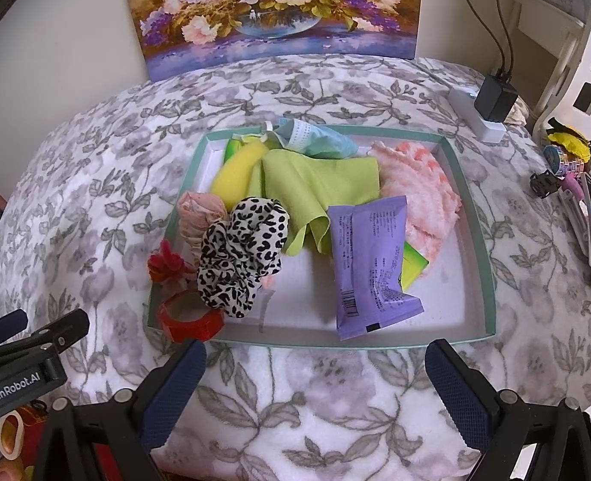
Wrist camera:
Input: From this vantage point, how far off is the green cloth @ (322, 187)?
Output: Estimated at 21.8 cm.
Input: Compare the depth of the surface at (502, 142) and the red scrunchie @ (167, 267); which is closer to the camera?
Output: The red scrunchie @ (167, 267), it seems.
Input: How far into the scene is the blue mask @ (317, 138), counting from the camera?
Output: Around 20.5 cm.
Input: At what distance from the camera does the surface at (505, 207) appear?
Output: Maybe 24.6 cm.
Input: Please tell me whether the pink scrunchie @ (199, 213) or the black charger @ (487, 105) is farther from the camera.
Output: It would be the black charger.
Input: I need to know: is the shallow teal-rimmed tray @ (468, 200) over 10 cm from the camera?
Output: yes
